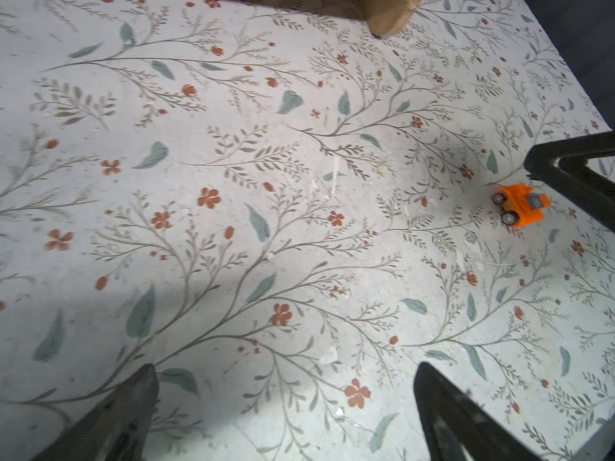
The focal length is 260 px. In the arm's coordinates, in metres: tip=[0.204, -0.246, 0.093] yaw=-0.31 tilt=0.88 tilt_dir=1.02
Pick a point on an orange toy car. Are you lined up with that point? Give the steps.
Orange toy car: pixel (522, 204)
Going straight down, the gripper lands at: (247, 363)
Error right in the picture: about 0.274 m
Error up in the picture: about 0.133 m
Picture right, in the arm's axes = (cos(yaw), sin(yaw)) = (cos(-0.31), sin(-0.31)) = (0.952, -0.305)
Picture up, in the arm's axes = (-sin(yaw), cos(yaw)) = (0.305, 0.952)
Move = error right * picture right + error up * picture up = 0.274 * (0.952, -0.305) + 0.133 * (0.305, 0.952) = (0.301, 0.043) m
New position = tip + move = (0.204, -0.246) + (0.301, 0.043) = (0.505, -0.203) m
Distance to move = sqrt(0.301^2 + 0.043^2) = 0.304 m
Lined up (within 0.02 m)? 0.304 >= 0.02, so no
